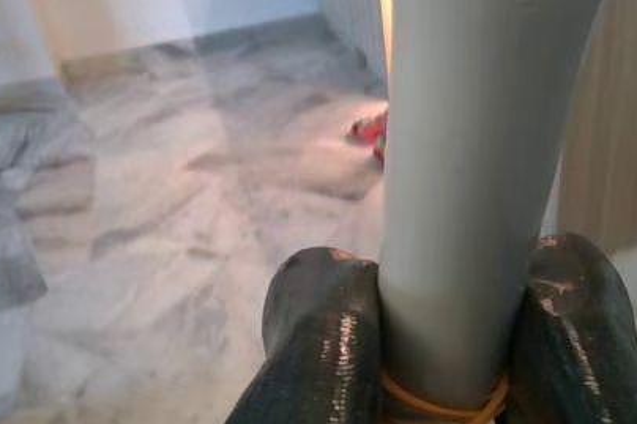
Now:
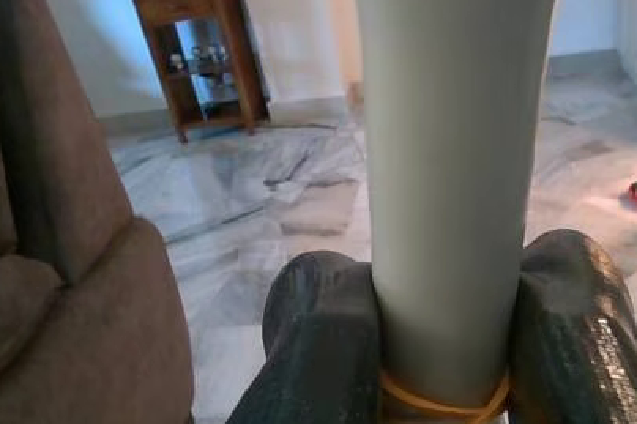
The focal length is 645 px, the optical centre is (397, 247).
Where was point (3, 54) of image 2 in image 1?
out of view
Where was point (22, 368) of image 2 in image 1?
out of view
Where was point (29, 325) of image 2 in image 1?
out of view
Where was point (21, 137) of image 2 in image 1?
out of view
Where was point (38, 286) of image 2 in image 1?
out of view
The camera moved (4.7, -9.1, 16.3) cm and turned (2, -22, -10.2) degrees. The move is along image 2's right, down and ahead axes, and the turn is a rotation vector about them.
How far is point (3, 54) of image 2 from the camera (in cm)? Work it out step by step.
In image 1: out of view, so can't triangulate
Depth ~ 82.2 cm
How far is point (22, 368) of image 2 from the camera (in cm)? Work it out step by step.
In image 1: out of view, so can't triangulate
Depth ~ 78.0 cm
